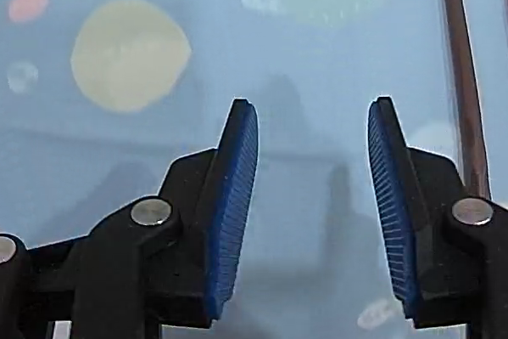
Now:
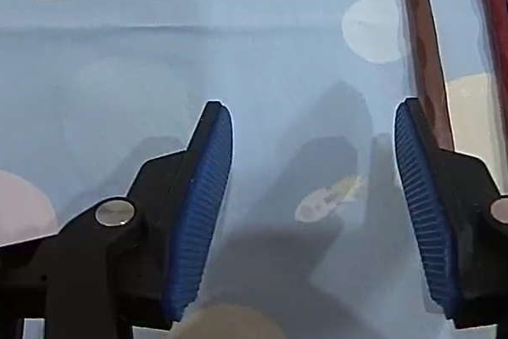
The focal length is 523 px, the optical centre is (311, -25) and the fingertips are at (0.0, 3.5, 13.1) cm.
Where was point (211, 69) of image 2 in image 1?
[278, 191]
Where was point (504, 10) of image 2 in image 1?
out of view
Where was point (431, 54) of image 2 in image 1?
[482, 186]
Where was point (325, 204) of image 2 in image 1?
[383, 312]
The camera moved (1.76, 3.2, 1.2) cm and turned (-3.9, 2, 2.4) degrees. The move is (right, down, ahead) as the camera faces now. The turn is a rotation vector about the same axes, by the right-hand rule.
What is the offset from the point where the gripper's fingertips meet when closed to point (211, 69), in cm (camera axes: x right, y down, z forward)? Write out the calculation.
Match in image 1: (278, 191)
Lens distortion: too large to triangulate
Estimated depth: about 15.3 cm
Right of the camera = (x - centre x) * depth / focal length = (211 - 311) * 15.3 / 523 = -2.9 cm
Down from the camera = (y - centre y) * depth / focal length = (69 - (-25)) * 15.3 / 523 = 2.7 cm
From the fingertips = (right, down, depth) - fingertips = (-2.9, 2.7, 15.3) - (0.0, 3.5, 13.1) = (-2.9, -0.8, 2.2) cm
Would the fingertips close on that exact spot? no
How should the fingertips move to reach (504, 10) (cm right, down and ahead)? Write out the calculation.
Match in image 1: out of view, so can't triangulate
Estimated depth: about 15.9 cm
Right of the camera: about 6.2 cm
Down from the camera: about 1.1 cm
From the fingertips = (right, down, depth) - fingertips = (6.2, 1.1, 15.9) - (0.0, 3.5, 13.1) = (6.2, -2.4, 2.8) cm
Would the fingertips close on that exact spot? no
